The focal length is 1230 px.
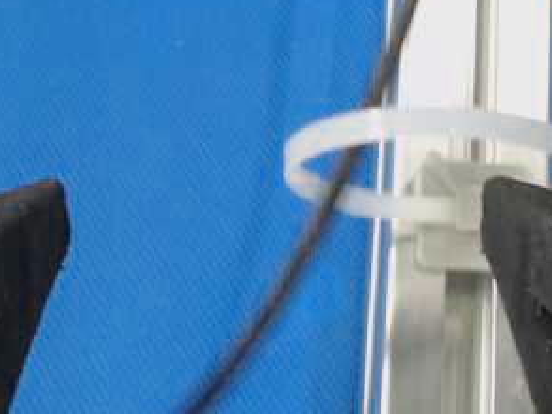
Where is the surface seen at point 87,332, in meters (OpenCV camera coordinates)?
(-0.036, 0.024, 0.236)

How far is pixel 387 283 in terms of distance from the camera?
0.21 m

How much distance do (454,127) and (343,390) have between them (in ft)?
0.27

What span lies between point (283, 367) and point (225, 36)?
2.81 inches

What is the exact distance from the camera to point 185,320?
9.35 inches

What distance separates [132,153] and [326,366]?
58 mm

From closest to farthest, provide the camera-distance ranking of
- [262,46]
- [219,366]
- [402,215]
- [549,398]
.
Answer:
[549,398]
[402,215]
[219,366]
[262,46]

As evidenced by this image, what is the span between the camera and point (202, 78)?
0.25 meters

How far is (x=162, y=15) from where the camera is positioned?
0.26 metres

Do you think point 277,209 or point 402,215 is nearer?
point 402,215

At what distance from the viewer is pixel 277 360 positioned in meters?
0.24

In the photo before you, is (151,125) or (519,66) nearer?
(519,66)

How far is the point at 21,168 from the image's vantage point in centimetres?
24.6

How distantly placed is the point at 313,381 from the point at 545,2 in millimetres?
84

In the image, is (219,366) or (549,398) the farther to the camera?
(219,366)

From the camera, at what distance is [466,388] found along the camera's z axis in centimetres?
21.2

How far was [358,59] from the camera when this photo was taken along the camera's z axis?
257 mm

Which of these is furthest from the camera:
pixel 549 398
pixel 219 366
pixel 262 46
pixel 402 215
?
pixel 262 46

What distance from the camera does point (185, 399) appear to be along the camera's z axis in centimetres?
23.2

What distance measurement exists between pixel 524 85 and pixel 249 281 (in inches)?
2.55

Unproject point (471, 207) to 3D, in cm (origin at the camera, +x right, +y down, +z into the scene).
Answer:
(3.4, 0.0, 21.1)

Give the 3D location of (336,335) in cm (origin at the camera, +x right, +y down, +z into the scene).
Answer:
(1.2, 2.5, 23.8)

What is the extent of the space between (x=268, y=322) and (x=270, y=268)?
0.01 m
